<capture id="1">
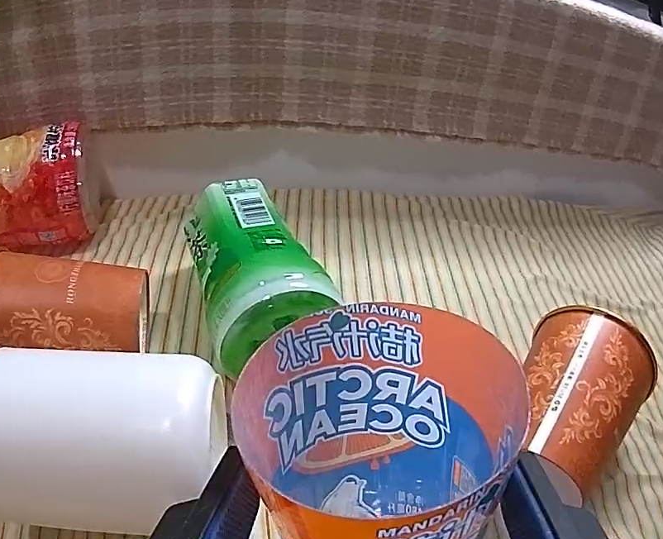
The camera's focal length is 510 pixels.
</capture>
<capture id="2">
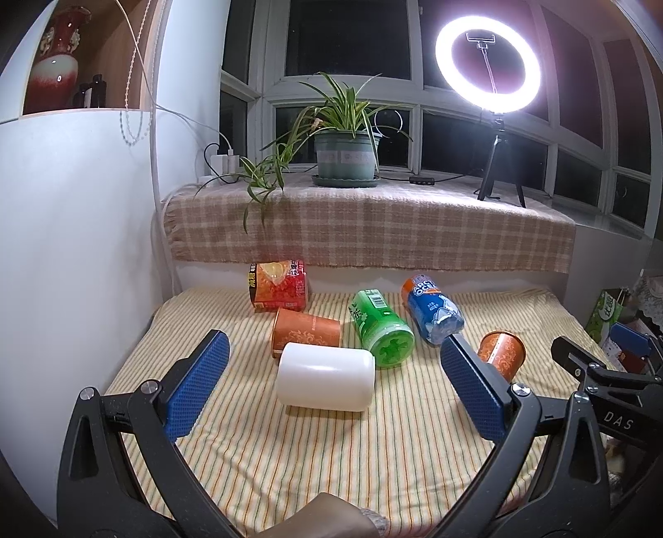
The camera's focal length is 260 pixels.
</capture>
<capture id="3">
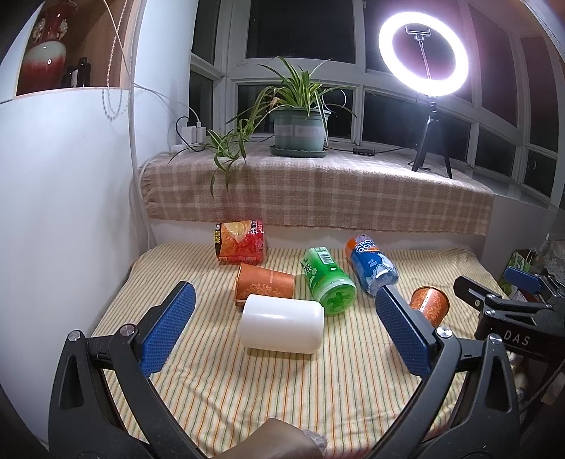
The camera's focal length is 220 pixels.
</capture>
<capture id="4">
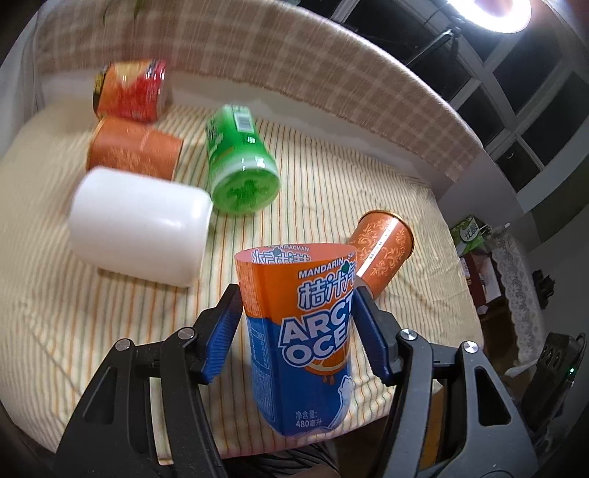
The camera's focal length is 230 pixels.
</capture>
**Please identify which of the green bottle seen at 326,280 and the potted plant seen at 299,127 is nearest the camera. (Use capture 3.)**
green bottle

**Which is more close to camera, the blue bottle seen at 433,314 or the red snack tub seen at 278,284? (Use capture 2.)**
blue bottle

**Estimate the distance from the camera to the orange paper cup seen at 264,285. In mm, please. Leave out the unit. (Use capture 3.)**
308

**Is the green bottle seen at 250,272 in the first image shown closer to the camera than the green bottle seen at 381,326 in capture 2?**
yes

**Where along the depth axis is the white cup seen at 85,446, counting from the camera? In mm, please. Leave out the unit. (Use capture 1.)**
151

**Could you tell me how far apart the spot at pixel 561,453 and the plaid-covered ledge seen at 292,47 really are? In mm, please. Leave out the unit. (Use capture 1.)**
295

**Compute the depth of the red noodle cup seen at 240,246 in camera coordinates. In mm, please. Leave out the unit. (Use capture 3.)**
406

